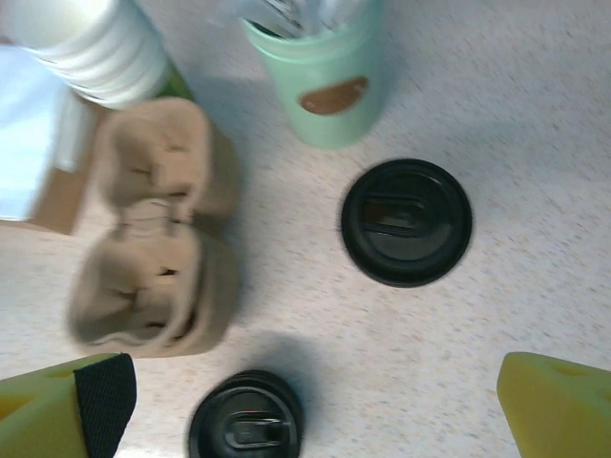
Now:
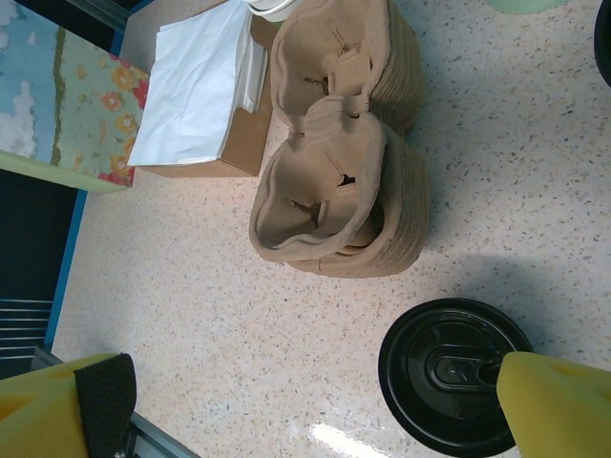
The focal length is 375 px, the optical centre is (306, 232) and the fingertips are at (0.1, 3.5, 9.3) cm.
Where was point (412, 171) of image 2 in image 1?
[224, 273]
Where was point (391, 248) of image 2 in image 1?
[202, 340]
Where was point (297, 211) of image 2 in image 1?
[117, 299]
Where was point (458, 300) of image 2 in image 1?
[252, 378]
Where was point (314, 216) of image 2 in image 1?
[134, 299]
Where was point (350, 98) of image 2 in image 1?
[175, 205]
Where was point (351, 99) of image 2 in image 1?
[175, 206]
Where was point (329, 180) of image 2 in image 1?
[150, 268]
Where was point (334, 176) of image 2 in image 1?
[155, 267]
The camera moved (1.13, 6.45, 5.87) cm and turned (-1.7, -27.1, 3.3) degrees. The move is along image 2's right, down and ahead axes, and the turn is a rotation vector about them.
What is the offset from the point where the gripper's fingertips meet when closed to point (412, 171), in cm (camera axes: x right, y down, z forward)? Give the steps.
Same point in image 1: (224, 273)
Lens distortion: small
With the camera's turn undone = (224, 273) rotated by (1.7, 27.1, -3.3) degrees = (407, 261)
Shift in y = 261 - 171 = 90 px
Pixels from centre = 261 - 232 = 29 px
Depth = (focal length * move down - pixels from centre * move ahead) / shift = (375 * 6.45 - 29 * 5.87) / 90 = (2418.75 - 170.23) / 90 = 2248.52 / 90 = 25.0 cm
Right of the camera = (x - centre x) * depth / focal length = (412 - 306) * 25.0 / 375 = 7.1 cm
Down from the camera = (y - centre y) * depth / focal length = (171 - 232) * 25.0 / 375 = -4.1 cm
From the fingertips = (right, down, depth) - fingertips = (7.1, -4.1, 25.0) - (0.1, 3.5, 9.3) = (7.0, -7.6, 15.7) cm
Between the fingers? no
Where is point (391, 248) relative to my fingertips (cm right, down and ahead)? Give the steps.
Same point in image 1: (202, 340)
Lens distortion: small
With the camera's turn undone = (202, 340) rotated by (1.7, 27.1, -3.3) degrees = (389, 327)
Shift in y = 327 - 248 = 79 px
Pixels from centre = 327 - 232 = 95 px
Depth = (focal length * move down - pixels from centre * move ahead) / shift = (375 * 6.45 - 95 * 5.87) / 79 = (2418.75 - 557.65) / 79 = 1861.1 / 79 = 23.6 cm
Right of the camera = (x - centre x) * depth / focal length = (391 - 306) * 23.6 / 375 = 5.3 cm
Down from the camera = (y - centre y) * depth / focal length = (248 - 232) * 23.6 / 375 = 1.0 cm
From the fingertips = (right, down, depth) - fingertips = (5.3, 1.0, 23.6) - (0.1, 3.5, 9.3) = (5.2, -2.5, 14.3) cm
Between the fingers? no
